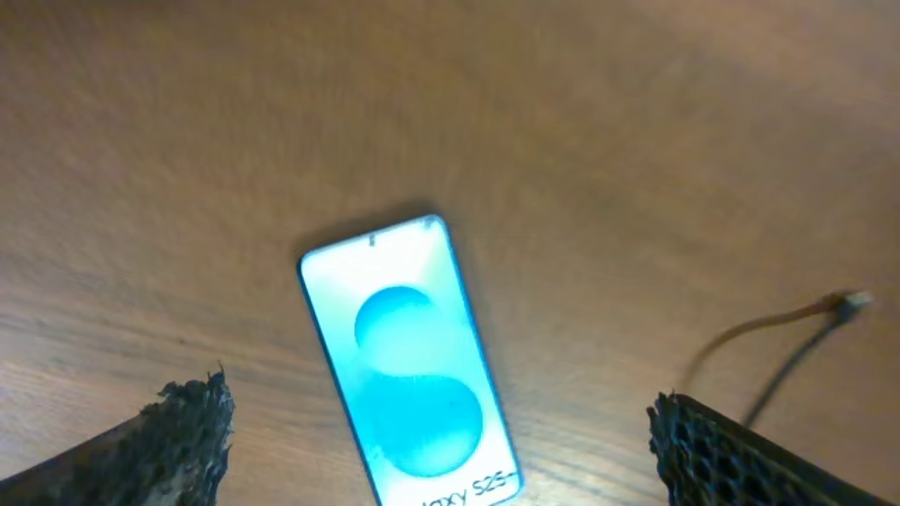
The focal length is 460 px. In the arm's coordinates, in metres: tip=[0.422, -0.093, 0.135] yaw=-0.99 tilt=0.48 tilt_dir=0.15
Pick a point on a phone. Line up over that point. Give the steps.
Phone: at (380, 280)
Spot straight below the gripper: (391, 317)
Gap right in the image ~ -0.006 m
Gap up in the image ~ 0.018 m
Image right, in the arm's axes = (cos(yaw), sin(yaw)) = (cos(-0.99), sin(-0.99)) = (0.549, -0.836)
Image up, in the arm's axes = (-sin(yaw), cos(yaw)) = (0.836, 0.549)
Move = gap right * image right + gap up * image up = -0.006 * (0.549, -0.836) + 0.018 * (0.836, 0.549) = (0.012, 0.015) m
New position = tip + move = (0.422, -0.093) + (0.012, 0.015) = (0.434, -0.078) m
Length of the move = sqrt(0.012**2 + 0.015**2) = 0.019 m
Lined up to begin with (within 0.02 m)? 0.019 < 0.02, so yes
